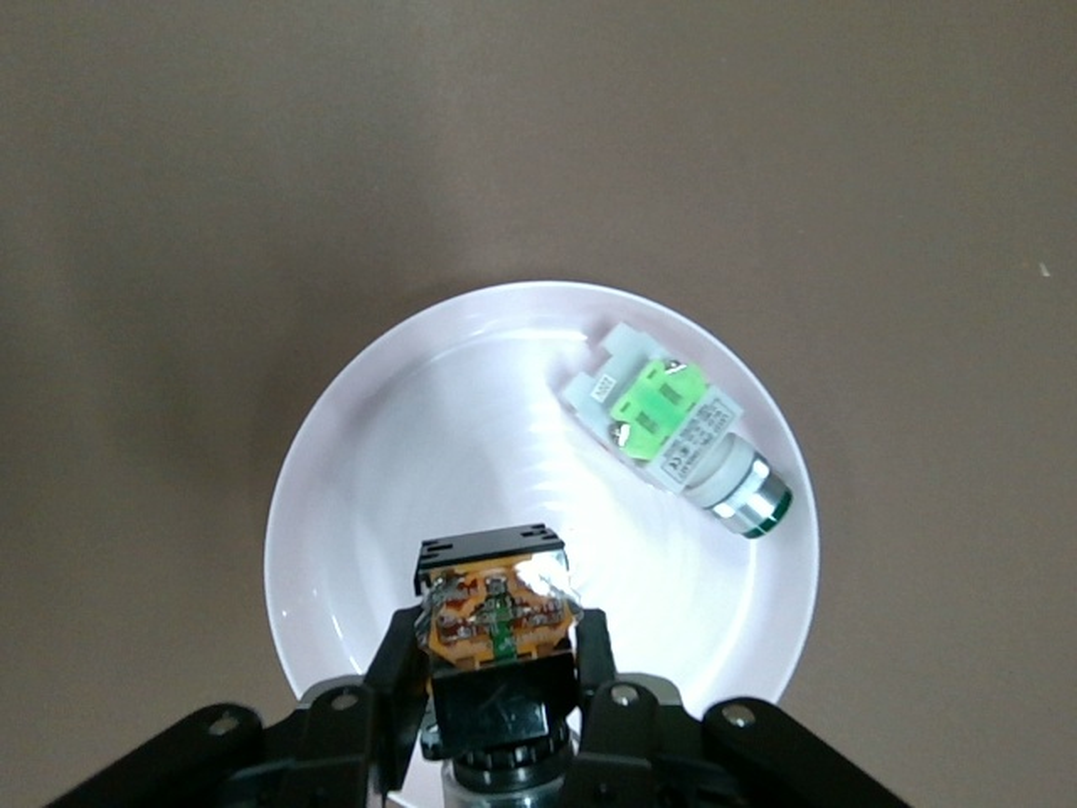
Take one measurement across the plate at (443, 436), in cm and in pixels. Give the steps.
True size ~ 17.9 cm
Opposite edges: (278, 480), (814, 507)
Size in the image = sqrt((814 - 278)**2 + (507 - 480)**2) = 537 px
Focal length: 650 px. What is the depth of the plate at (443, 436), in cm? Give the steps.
Depth = focal length * true size / size in the image = 650 * 17.9 / 537 = 21.7 cm
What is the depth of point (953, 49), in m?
0.252
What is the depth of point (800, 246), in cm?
24.4
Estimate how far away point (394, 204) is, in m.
0.226
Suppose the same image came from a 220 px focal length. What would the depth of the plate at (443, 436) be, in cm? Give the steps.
Depth = focal length * true size / size in the image = 220 * 17.9 / 537 = 7.3 cm
